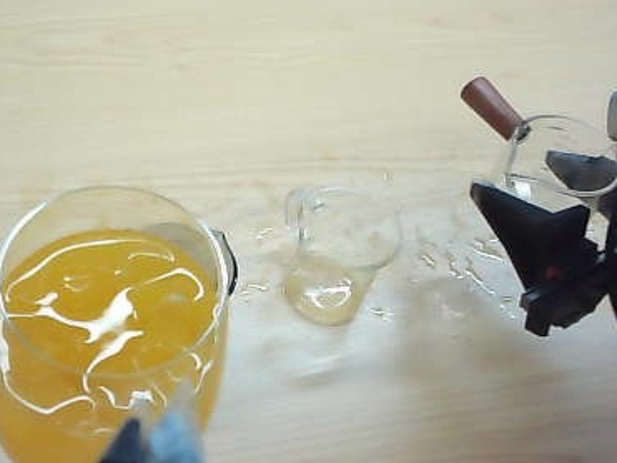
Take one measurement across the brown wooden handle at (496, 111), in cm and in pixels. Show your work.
True size ~ 3.8 cm
Opposite edges: (468, 84), (514, 129)
Apparent size = sqrt((514 - 468)**2 + (129 - 84)**2) = 64 px
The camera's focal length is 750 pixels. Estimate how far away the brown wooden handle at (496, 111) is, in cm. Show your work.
Depth = focal length * true size / apparent size = 750 * 3.8 / 64 = 44.5 cm
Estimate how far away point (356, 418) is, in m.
0.406
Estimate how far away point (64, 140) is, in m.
0.514
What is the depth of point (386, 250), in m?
0.492
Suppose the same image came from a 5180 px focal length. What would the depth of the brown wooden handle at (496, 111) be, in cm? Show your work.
Depth = focal length * true size / apparent size = 5180 * 3.8 / 64 = 307.6 cm
